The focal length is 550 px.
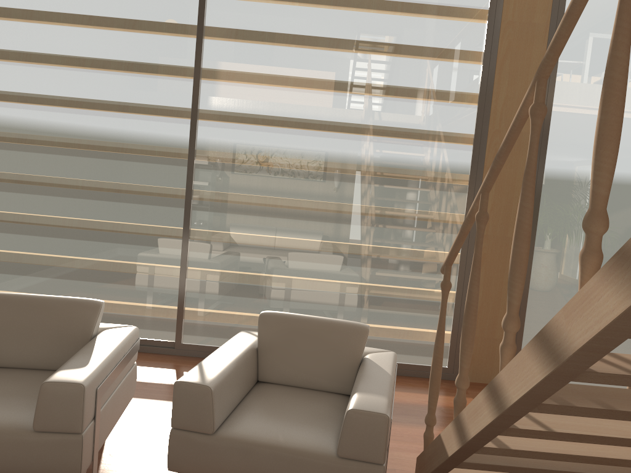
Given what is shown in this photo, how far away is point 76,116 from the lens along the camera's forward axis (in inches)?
163

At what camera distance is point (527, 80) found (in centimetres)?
409

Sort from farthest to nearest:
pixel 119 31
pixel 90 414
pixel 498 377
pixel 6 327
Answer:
pixel 119 31 → pixel 6 327 → pixel 90 414 → pixel 498 377

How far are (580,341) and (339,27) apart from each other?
11.2ft

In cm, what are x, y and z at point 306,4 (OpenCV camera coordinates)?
(-7, -172, 405)

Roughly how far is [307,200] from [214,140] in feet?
2.76

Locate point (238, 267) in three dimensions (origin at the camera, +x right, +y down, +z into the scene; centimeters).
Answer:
(-60, 24, 422)

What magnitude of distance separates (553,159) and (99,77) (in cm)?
349

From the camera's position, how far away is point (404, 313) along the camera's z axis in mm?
4254

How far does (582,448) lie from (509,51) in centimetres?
298

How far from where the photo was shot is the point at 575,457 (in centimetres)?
204

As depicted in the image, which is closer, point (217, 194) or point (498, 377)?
point (498, 377)

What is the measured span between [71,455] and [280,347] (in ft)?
3.47

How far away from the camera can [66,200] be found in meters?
4.21

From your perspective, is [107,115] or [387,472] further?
[107,115]

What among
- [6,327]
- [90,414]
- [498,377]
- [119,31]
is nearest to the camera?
[498,377]

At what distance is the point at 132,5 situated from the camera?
4076 millimetres

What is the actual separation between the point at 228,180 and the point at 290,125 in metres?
0.63

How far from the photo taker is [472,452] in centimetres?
201

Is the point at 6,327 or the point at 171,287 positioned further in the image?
the point at 171,287

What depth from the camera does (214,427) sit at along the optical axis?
221cm

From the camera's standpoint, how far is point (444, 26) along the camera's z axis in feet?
13.3

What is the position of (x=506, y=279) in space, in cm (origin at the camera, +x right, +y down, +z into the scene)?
(147, 34, 423)
